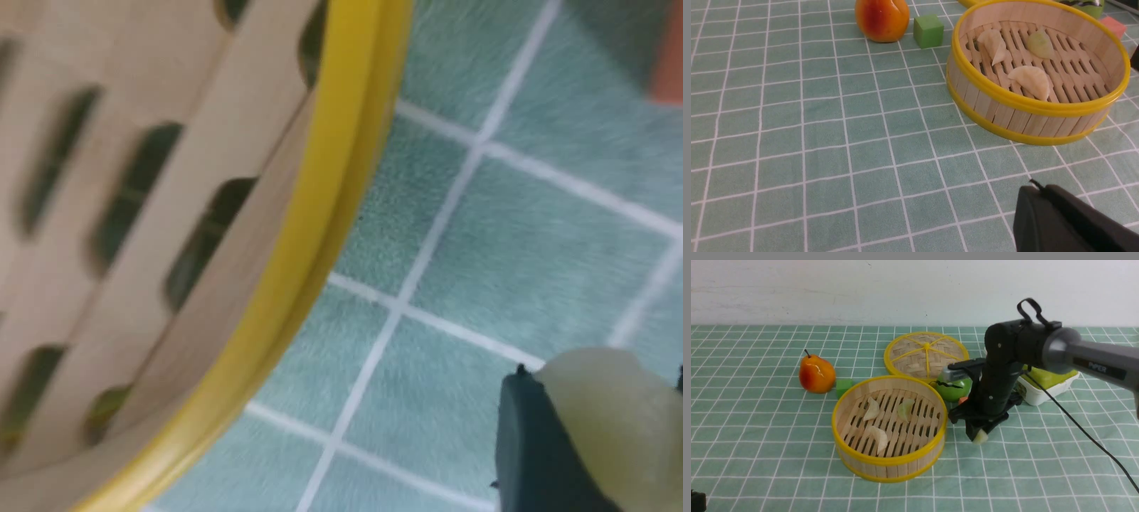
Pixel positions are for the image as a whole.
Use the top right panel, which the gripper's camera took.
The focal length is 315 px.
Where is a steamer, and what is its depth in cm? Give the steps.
Pixel: (1037, 115)
Endpoints: (948, 55), (1126, 88)
Apparent size = √((1126 − 948)² + (88 − 55)²) = 181 px
Actual size ≈ 20.5 cm
Depth = focal length × actual size ÷ apparent size = 315 × 20.5 ÷ 181 = 35.7 cm
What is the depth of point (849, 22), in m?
0.516
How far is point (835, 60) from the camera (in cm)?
45.5
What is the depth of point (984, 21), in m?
0.468
